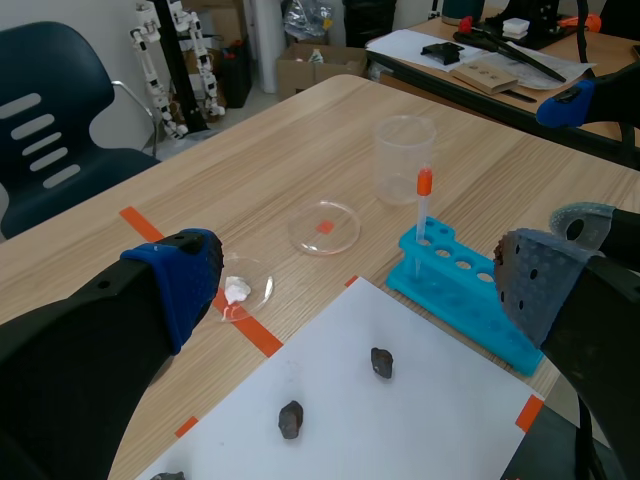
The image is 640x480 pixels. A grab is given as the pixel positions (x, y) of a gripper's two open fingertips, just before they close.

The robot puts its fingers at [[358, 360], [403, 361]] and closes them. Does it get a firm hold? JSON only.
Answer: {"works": true}

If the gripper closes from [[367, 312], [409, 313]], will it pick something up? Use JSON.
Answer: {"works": false, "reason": "misses"}

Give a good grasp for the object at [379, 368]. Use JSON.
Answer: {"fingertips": [[359, 365], [402, 365]]}

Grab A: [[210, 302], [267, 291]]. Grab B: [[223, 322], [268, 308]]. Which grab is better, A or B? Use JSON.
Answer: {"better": "A", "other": "misses"}

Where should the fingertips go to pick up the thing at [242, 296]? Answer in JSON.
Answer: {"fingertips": [[216, 299], [259, 284]]}

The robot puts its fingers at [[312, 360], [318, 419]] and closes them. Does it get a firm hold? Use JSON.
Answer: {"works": false, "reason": "misses"}

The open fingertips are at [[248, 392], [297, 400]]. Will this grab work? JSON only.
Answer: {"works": false, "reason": "finger_hits_object"}

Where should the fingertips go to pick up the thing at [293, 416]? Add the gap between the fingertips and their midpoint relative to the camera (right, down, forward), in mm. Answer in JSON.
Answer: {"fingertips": [[268, 420], [315, 422]], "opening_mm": 40, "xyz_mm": [-26, 147, 330]}

